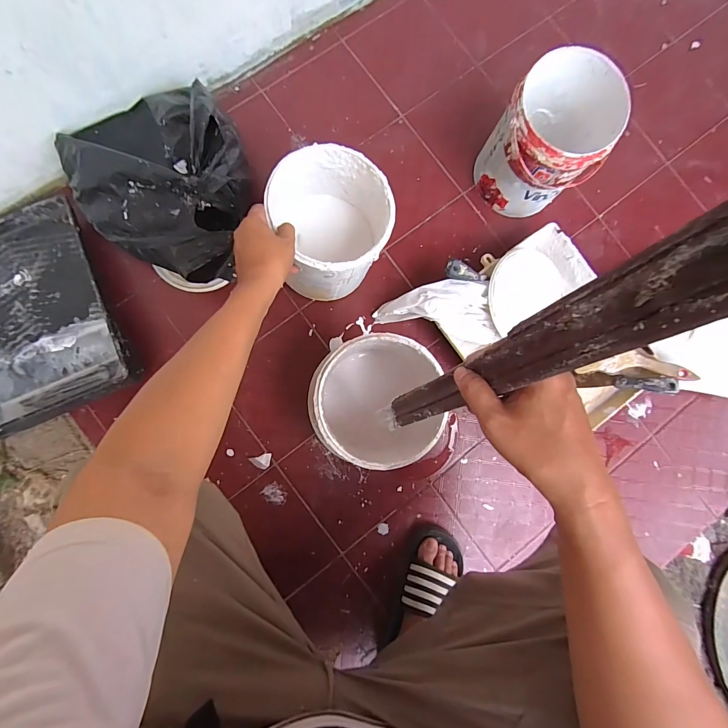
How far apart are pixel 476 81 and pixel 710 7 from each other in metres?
0.644

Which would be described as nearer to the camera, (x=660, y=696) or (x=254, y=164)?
(x=660, y=696)

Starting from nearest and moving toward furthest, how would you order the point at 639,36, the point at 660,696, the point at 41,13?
1. the point at 660,696
2. the point at 41,13
3. the point at 639,36

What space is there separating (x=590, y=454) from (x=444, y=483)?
45.1 centimetres

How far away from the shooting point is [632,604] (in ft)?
0.778

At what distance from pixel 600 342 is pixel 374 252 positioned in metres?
0.363

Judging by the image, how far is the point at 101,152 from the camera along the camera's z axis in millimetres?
551

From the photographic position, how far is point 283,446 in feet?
2.184

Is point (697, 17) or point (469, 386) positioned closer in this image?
point (469, 386)

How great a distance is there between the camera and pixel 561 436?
25.2 centimetres

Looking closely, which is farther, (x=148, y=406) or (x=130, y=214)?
(x=130, y=214)

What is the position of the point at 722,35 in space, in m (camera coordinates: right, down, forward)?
(0.838, -0.768, 0.845)

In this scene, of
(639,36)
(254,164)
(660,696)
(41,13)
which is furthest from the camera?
(639,36)

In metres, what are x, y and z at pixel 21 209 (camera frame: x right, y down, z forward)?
(-0.607, -0.273, 0.641)

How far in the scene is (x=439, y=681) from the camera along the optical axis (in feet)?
1.157

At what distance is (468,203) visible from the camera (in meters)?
0.733

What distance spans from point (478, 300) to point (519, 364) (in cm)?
38.5

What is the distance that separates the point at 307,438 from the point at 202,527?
28.1cm

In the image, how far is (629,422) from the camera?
2.309ft

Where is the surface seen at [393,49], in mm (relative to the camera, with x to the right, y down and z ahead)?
(63, -660, 758)

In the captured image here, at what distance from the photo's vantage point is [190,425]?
1.029 ft

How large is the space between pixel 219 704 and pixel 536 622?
30.0 cm

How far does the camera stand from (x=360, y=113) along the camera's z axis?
738 mm
